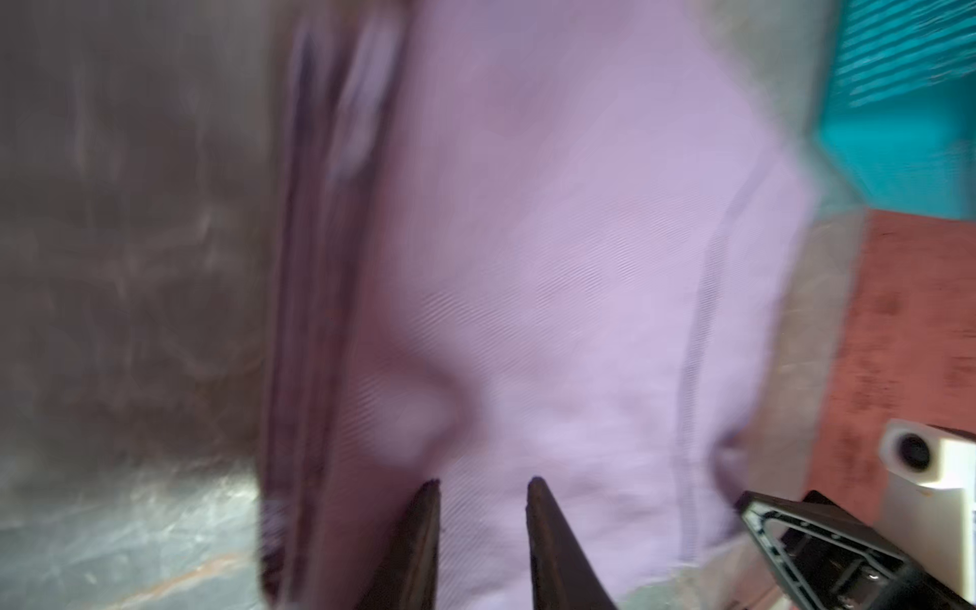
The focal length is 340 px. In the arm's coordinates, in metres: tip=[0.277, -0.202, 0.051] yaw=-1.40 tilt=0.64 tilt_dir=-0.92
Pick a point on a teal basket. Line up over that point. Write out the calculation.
Teal basket: pixel (872, 113)
Spot straight below the gripper: (413, 424)
Offset right in the image ≈ 0.394 m
Offset up in the image ≈ 0.159 m
Image right, in the arm's axes = (cos(yaw), sin(yaw)) = (cos(-1.40), sin(-1.40)) = (0.170, -0.985)
Image up, in the arm's axes = (-sin(yaw), cos(yaw)) = (0.985, 0.170)
Move = offset right * image right + offset up * image up = 0.394 * (0.170, -0.985) + 0.159 * (0.985, 0.170) = (0.224, -0.361) m
New position = tip + move = (0.277, -0.202) + (0.224, -0.361) = (0.501, -0.563) m
Distance to move = sqrt(0.224^2 + (-0.361)^2) = 0.425 m
Lined up already (within 0.02 m)? 0.425 >= 0.02, so no
